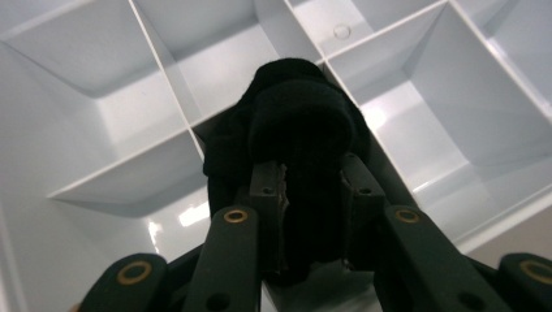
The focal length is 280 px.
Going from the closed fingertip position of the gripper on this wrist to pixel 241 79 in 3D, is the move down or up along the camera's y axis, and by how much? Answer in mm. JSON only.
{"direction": "up", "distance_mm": 49}

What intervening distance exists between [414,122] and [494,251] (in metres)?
0.08

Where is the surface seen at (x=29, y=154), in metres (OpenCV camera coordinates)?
(-0.095, -0.001, 0.107)

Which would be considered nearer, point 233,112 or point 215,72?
point 233,112

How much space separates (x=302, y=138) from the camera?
79mm

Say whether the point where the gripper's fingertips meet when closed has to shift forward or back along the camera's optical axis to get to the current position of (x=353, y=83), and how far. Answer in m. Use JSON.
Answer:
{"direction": "forward", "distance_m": 0.042}

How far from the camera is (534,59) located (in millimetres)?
159

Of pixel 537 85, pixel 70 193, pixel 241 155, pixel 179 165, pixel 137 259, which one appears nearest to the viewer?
pixel 137 259

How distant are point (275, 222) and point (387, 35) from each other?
0.322 ft

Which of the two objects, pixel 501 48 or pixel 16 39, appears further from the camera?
pixel 501 48

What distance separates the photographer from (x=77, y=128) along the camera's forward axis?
146 millimetres

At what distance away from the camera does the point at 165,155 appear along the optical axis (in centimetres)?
12.0

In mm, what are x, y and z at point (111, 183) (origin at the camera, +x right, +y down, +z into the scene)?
(-70, 12, 119)

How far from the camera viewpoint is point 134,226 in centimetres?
14.9

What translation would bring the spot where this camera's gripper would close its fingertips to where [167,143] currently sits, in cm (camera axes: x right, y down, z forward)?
(-5.3, -0.7, 0.0)

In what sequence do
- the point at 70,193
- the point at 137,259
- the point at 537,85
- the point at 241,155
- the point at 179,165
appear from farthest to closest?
the point at 537,85 → the point at 179,165 → the point at 70,193 → the point at 241,155 → the point at 137,259

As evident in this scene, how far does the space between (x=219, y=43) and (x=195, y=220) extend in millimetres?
111

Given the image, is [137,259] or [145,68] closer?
[137,259]

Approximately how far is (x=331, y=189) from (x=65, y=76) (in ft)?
0.53

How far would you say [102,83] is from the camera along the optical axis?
0.17 metres

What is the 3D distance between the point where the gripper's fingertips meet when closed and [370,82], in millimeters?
83

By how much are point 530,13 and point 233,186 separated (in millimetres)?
185

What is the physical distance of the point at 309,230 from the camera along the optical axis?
0.08 meters

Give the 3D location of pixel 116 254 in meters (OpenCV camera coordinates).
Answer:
(-0.071, 0.044, 0.125)

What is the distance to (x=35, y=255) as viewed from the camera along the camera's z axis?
8.9 centimetres

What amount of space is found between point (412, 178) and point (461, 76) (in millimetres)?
56

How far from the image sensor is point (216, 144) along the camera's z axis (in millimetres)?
86
